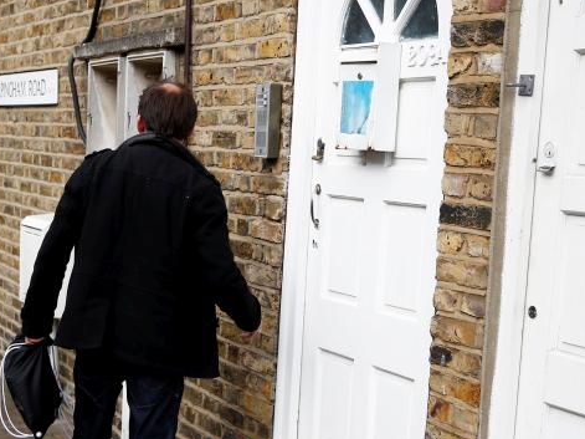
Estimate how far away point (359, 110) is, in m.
4.203
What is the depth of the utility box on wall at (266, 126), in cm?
469.1
